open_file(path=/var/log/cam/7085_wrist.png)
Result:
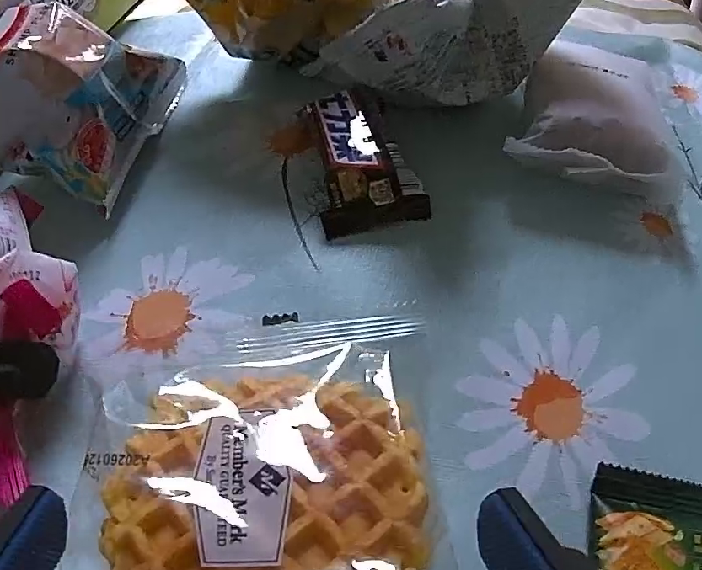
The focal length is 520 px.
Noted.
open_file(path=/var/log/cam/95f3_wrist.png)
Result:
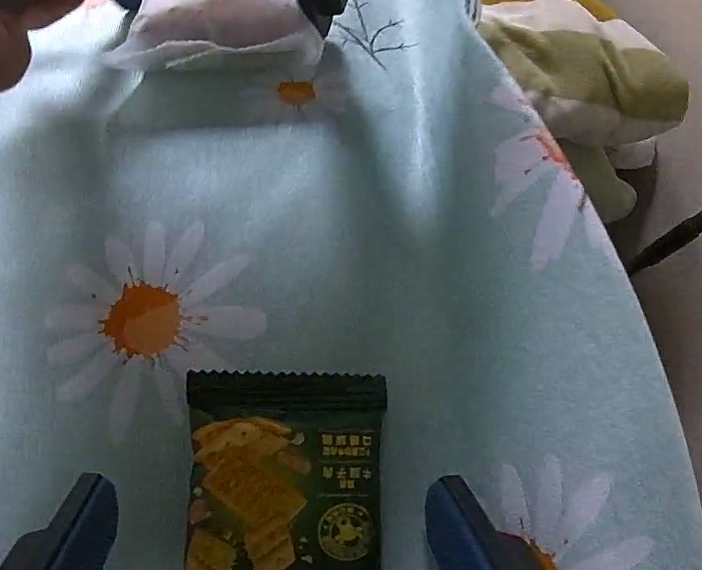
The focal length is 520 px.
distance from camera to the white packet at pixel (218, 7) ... 16 cm.
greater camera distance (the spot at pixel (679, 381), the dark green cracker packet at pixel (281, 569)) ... The spot at pixel (679, 381).
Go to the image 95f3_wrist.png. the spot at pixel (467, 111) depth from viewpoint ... 14 cm.
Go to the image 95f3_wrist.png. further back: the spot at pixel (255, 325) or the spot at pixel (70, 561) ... The spot at pixel (255, 325).
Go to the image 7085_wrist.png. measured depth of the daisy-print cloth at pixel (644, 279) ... 17 cm.
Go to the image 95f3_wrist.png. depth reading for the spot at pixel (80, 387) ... 13 cm.
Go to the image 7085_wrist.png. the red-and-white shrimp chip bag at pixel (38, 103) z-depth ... 18 cm.
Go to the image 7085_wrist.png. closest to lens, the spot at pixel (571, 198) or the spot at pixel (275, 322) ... The spot at pixel (275, 322).
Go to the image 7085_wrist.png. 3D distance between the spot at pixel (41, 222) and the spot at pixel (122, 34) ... 20 cm.
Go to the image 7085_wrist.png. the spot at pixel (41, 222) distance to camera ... 21 cm.
